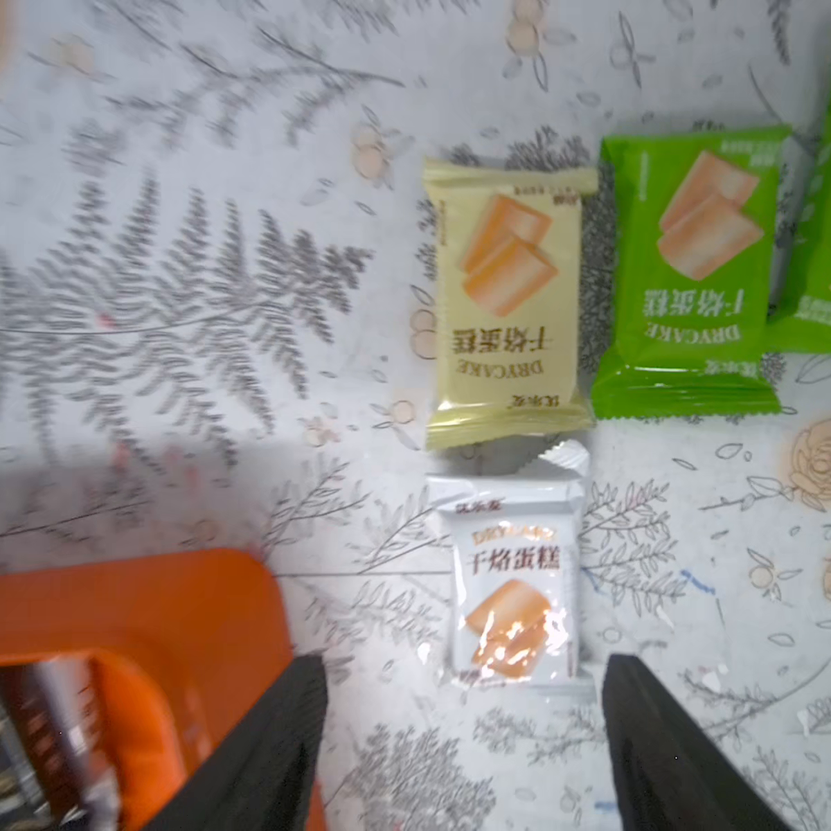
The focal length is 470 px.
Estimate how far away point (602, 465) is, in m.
0.163
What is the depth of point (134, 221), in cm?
16.5
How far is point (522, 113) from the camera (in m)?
0.152
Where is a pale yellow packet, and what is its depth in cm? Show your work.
Location: (510, 215)
Endpoints: (438, 304), (578, 304)
Size in the image = 578 − 438 = 140 px
Physical size ≈ 4.3 cm
Distance from the camera = focal length × physical size ÷ size in the image = 470 × 4.3 ÷ 140 = 14.4 cm
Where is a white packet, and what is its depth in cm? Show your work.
Location: (510, 521)
Endpoints: (508, 476), (508, 683)
Size in the image = 683 − 476 = 207 px
Physical size ≈ 6.7 cm
Distance from the camera = focal length × physical size ÷ size in the image = 470 × 6.7 ÷ 207 = 15.2 cm
